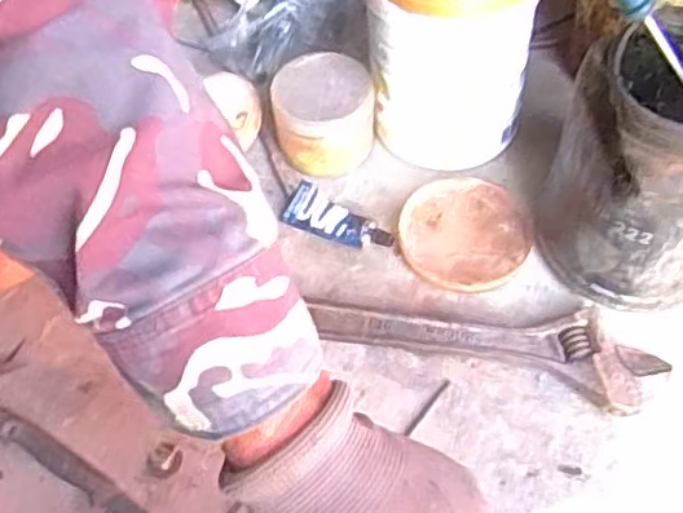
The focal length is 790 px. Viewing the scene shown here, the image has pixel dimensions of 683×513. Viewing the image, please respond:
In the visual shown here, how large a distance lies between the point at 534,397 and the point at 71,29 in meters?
0.387

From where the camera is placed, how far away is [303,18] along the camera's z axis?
72.8 centimetres

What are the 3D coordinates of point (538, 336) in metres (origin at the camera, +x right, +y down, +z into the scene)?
(0.137, 0.055, 0.552)

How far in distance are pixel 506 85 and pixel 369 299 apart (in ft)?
0.652

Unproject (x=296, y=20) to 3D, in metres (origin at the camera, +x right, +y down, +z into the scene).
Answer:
(-0.042, -0.222, 0.729)

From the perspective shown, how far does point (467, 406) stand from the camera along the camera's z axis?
0.541 m

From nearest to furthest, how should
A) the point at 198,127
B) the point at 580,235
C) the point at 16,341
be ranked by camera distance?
1. the point at 198,127
2. the point at 580,235
3. the point at 16,341

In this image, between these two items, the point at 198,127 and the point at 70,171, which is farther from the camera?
the point at 198,127

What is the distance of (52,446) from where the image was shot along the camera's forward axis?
0.541m

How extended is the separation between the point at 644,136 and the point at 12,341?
466mm

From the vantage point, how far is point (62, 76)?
0.286 metres

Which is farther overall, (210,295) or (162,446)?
(162,446)

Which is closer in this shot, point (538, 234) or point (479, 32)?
point (479, 32)

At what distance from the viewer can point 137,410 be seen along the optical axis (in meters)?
0.562

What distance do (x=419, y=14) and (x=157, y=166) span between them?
29.0cm

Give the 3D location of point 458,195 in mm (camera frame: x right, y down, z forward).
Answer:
(94, -49, 628)

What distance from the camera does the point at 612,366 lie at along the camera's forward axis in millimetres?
525

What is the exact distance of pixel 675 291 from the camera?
535mm

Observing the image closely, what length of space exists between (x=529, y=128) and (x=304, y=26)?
0.762 feet

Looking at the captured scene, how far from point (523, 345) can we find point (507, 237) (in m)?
0.094

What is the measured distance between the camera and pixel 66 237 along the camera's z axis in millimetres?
306

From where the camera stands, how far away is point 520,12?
54.3cm

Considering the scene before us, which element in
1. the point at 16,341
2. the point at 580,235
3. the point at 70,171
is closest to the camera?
the point at 70,171
